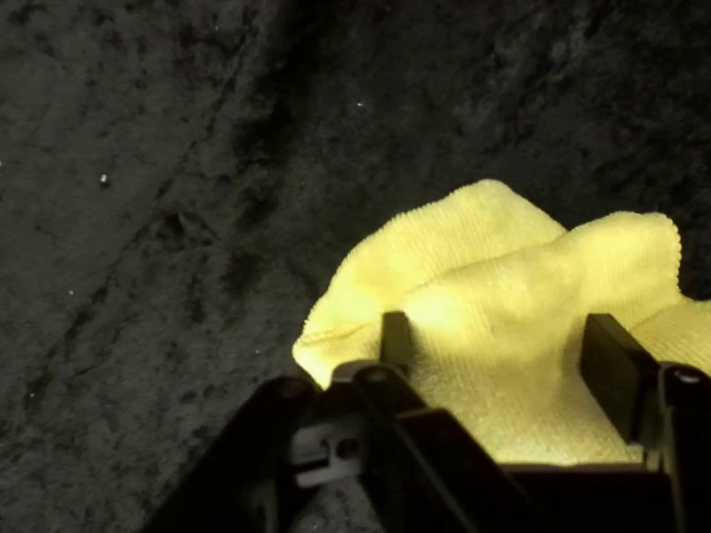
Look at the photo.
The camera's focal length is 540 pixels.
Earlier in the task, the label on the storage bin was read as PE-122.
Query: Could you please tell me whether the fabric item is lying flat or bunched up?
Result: It is bunched up, with visible folds.
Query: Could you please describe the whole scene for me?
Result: A crumpled yellow cloth lies on a dark, mottled surface with a few tiny light specks on it. The black fingers of a gripper reach in from the bottom of the view, over the cloth.
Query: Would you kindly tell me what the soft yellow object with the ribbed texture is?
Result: A yellow cloth
Query: Camera-to-crumpled yellow cloth at (506, 286) range? Use a full sentence.
Result: From the lens, the crumpled yellow cloth at (506, 286) is about 5.9 inches away.
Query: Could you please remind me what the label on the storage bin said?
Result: PE-122
Query: farther from camera: pixel (184, 113) than pixel (505, 379)? Return a boolean.
Result: True
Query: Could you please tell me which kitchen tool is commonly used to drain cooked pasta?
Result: A colander
Query: What's the difference between how far pixel (212, 357) is and how far the towel at (501, 318) is from the camera? Use a full sentence.
Result: The range offset of pixel (212, 357) beyond the towel at (501, 318) is 2.9 inches.
